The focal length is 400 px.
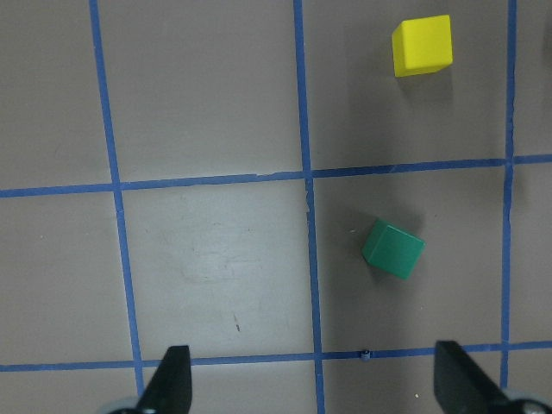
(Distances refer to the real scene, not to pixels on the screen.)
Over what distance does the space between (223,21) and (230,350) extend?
0.420 metres

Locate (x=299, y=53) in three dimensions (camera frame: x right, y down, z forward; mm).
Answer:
(19, -175, 466)

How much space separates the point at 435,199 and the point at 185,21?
1.197 ft

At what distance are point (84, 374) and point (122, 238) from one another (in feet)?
0.708

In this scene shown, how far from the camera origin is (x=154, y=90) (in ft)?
1.578

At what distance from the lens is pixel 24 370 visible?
56.3cm

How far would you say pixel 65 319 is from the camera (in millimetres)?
554

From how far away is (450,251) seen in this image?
51.5 centimetres

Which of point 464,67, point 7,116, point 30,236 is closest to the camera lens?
point 464,67

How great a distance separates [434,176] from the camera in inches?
19.41

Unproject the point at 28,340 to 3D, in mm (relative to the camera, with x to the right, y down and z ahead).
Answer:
(-357, 189, 564)

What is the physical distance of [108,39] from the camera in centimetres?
47.0

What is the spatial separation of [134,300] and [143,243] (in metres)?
0.083

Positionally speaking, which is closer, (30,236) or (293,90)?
(293,90)

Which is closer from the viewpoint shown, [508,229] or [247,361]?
[508,229]

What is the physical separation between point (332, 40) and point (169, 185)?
0.858ft

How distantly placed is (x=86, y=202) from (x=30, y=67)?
0.172 m

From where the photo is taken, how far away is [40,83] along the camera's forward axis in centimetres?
48.3

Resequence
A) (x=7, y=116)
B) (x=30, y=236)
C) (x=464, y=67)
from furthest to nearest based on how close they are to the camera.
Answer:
(x=30, y=236), (x=7, y=116), (x=464, y=67)

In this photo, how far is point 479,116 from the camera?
475 mm

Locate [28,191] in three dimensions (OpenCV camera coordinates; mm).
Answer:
(-324, -19, 513)

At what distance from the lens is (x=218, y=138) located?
19.33 inches

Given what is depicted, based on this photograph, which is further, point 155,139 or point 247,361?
point 247,361
